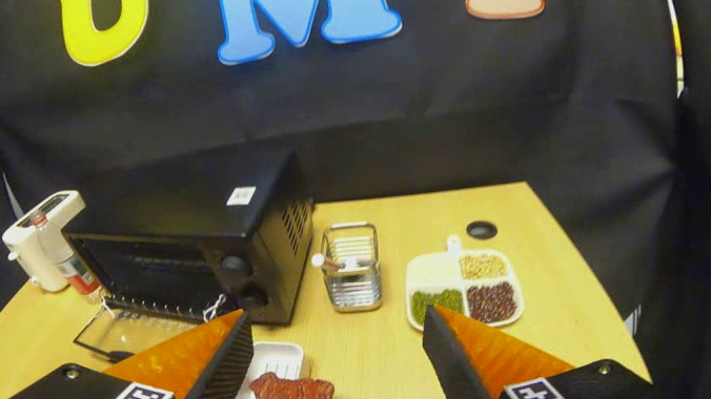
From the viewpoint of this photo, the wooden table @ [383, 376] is 33.8 cm away.
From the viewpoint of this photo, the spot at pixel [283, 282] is 41.1 cm away.
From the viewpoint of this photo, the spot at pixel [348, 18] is 48.0 cm away.
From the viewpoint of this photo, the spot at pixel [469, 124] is 57.1 cm away.
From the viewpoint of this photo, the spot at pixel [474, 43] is 49.2 cm away.
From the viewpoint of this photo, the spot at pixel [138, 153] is 61.7 cm away.
